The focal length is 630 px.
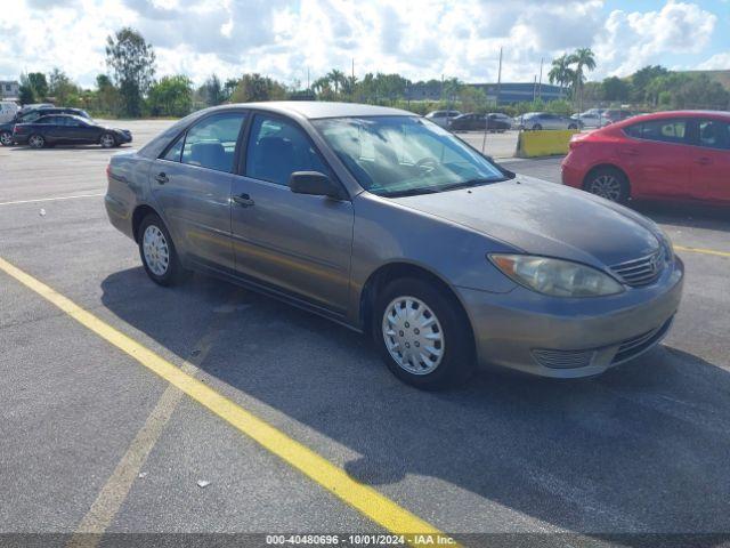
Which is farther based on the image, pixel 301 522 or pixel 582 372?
pixel 582 372

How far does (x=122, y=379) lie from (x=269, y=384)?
912mm

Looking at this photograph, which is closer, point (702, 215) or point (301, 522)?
point (301, 522)

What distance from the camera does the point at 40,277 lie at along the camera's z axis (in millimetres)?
5957

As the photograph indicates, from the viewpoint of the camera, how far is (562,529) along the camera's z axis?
253cm

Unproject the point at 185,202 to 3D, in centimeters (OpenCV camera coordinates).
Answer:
(-143, -57, 500)

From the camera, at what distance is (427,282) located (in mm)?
3498

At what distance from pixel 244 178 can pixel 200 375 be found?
4.78 ft

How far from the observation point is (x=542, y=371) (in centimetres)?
327

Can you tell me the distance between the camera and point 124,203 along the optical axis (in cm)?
575

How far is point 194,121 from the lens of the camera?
5199mm

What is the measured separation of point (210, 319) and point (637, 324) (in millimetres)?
3063

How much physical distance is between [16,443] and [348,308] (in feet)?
6.34

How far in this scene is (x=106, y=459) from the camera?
3.00m

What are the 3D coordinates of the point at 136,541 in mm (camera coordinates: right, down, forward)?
(-897, 1049, 2467)

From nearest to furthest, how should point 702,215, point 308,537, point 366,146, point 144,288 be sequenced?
point 308,537 → point 366,146 → point 144,288 → point 702,215

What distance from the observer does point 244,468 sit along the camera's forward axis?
292cm

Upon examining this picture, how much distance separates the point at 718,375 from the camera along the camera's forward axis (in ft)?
12.7

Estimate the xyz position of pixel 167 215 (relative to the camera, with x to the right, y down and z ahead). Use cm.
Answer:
(-164, -49, 523)

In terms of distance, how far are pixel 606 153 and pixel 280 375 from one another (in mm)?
7025

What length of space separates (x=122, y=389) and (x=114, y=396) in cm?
9

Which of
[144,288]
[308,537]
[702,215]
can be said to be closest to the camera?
[308,537]

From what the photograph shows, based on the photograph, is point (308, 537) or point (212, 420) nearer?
point (308, 537)
